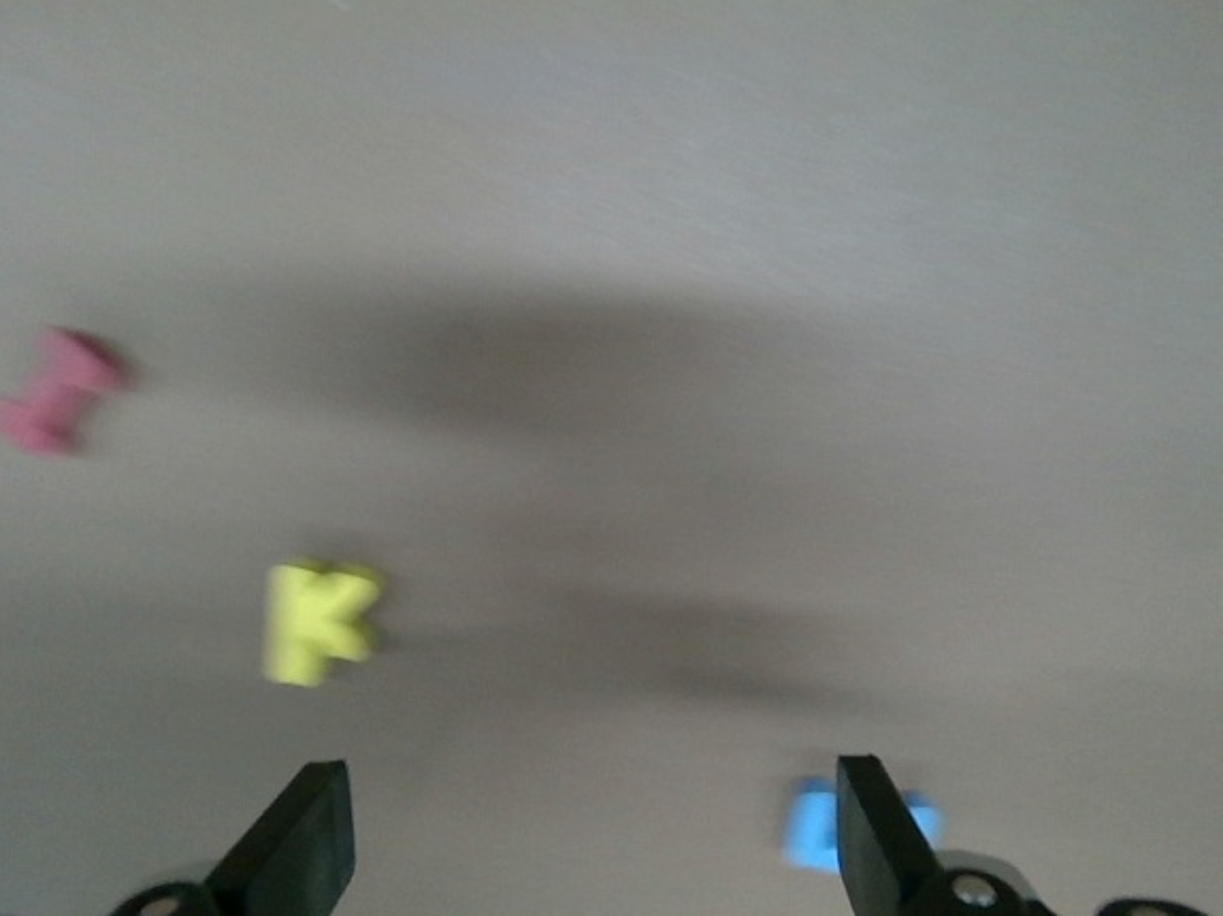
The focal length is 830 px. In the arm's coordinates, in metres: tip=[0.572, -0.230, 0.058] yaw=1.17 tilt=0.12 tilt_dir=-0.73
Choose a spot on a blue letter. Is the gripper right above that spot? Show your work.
Blue letter: pixel (817, 827)
Spot straight below the gripper: (616, 638)
Offset right in the picture ≈ 0.056 m
Offset up in the picture ≈ -0.055 m
Picture right, in the arm's axes = (cos(yaw), sin(yaw)) = (cos(1.17), sin(1.17)) = (0.390, 0.921)
Picture up, in the arm's axes = (-sin(yaw), cos(yaw)) = (-0.921, 0.390)
Move = offset right × picture right + offset up × picture up = 0.056 × (0.390, 0.921) + (-0.055) × (-0.921, 0.390) = (0.072, 0.030) m
Goal = tip + move = (0.572, -0.230) + (0.072, 0.030) = (0.644, -0.200) m
Length of the move = √(0.072² + 0.030²) = 0.078 m
Lined up (within 0.02 m)? 0.078 ≥ 0.02, so no
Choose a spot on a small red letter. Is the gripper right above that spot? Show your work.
Small red letter: pixel (54, 393)
Spot straight below the gripper: (616, 638)
Offset right in the picture ≈ -0.144 m
Offset up in the picture ≈ 0.068 m
Picture right, in the arm's axes = (cos(yaw), sin(yaw)) = (cos(1.17), sin(1.17)) = (0.390, 0.921)
Picture up, in the arm's axes = (-sin(yaw), cos(yaw)) = (-0.921, 0.390)
Move = offset right × picture right + offset up × picture up = -0.144 × (0.390, 0.921) + 0.068 × (-0.921, 0.390) = (-0.119, -0.106) m
Goal = tip + move = (0.572, -0.230) + (-0.119, -0.106) = (0.453, -0.336) m
Length of the move = √((-0.119)² + (-0.106)²) = 0.159 m
Lined up (within 0.02 m)? 0.159 ≥ 0.02, so no
